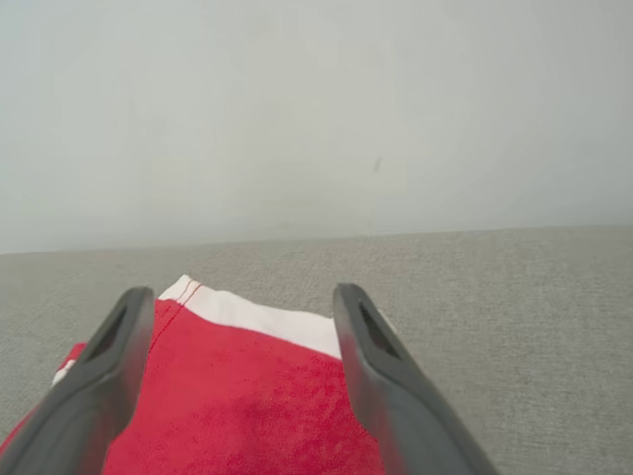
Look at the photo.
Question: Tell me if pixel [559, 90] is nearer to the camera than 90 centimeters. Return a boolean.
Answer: true

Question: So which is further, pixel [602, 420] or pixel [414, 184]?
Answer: pixel [414, 184]

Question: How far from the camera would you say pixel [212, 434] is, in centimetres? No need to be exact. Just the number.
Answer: 15

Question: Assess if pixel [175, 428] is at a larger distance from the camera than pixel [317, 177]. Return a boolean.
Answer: false

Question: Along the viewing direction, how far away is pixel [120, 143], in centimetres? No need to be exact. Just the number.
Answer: 53

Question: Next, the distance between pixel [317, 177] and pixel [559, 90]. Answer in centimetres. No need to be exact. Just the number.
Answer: 23

